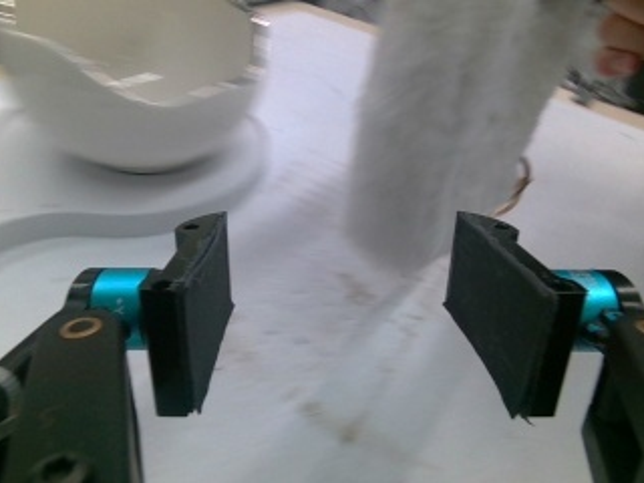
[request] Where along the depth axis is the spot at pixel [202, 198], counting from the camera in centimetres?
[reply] approx. 24.0 cm
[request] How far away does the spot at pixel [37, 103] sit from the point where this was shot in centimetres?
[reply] approx. 19.2 cm
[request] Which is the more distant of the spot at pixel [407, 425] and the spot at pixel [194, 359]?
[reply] the spot at pixel [407, 425]
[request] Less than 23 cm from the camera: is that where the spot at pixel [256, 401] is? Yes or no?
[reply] yes
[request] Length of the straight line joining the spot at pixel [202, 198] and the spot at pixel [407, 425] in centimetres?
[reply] approx. 15.5 cm
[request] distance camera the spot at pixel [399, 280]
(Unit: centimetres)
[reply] approx. 23.9 cm
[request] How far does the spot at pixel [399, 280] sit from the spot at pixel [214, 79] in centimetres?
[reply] approx. 16.7 cm
